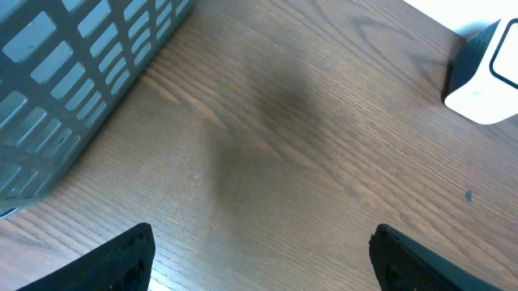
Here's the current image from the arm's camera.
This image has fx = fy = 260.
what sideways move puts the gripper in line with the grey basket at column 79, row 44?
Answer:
10.8 centimetres to the left.
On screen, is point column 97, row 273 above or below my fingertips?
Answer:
In the 2D image, point column 97, row 273 is below the fingertips.
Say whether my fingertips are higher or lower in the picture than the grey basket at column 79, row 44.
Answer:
In the picture, the fingertips appear lower than the grey basket at column 79, row 44.
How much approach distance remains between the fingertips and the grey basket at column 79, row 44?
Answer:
Around 9.6 centimetres forward.
